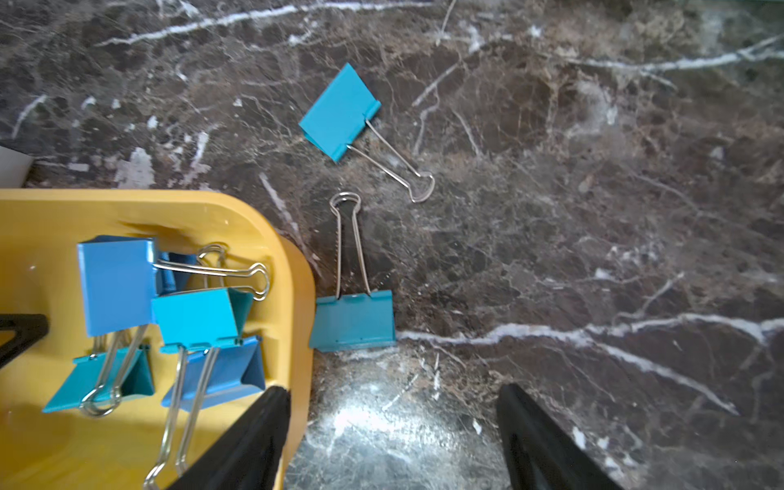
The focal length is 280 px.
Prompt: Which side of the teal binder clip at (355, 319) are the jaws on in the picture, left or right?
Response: Right.

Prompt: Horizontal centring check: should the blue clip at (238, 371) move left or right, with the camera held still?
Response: Right.

